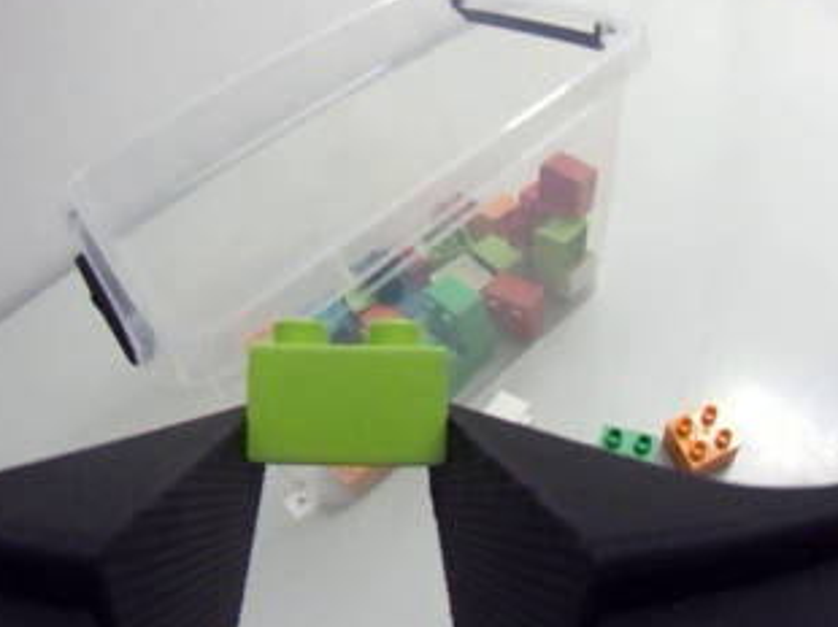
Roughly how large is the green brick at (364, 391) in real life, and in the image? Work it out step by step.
Real size ≈ 3.2 cm
Endpoints: (250, 391), (447, 391)
Apparent size = 447 - 250 = 197 px
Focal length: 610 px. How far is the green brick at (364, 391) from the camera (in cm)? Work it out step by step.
Distance = focal length · real size / apparent size = 610 · 3.2 / 197 = 9.9 cm
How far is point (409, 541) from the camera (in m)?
0.294
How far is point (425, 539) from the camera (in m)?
0.292
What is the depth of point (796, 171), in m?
0.402
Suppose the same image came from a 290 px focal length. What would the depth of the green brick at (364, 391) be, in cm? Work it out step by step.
Distance = focal length · real size / apparent size = 290 · 3.2 / 197 = 4.7 cm
